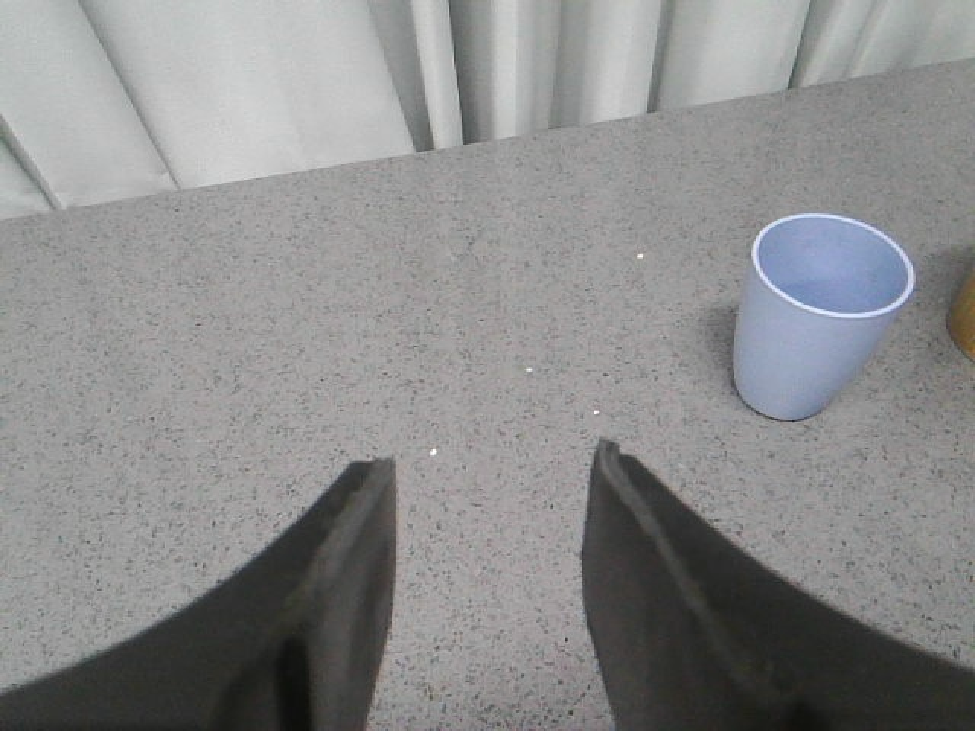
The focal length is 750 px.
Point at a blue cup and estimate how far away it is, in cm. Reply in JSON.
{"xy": [820, 316], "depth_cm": 36.1}
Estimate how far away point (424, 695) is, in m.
0.351
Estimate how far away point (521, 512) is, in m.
0.411
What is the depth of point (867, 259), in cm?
40.5
